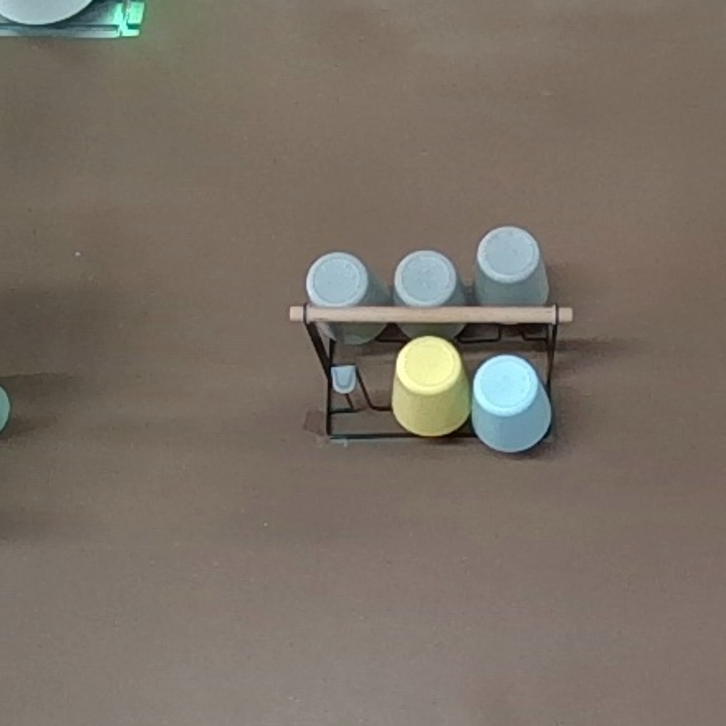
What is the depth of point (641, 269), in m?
1.17
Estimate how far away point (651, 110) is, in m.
1.23
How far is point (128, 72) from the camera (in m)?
1.25
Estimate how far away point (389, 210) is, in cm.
119.2
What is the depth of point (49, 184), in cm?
120.4
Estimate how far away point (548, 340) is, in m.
1.14
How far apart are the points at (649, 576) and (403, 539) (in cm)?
24.7
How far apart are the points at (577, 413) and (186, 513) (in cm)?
41.4
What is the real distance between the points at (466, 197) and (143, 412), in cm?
42.1
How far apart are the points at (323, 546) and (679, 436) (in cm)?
38.0
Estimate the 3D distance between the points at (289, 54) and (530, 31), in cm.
28.5
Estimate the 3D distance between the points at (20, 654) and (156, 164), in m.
0.55
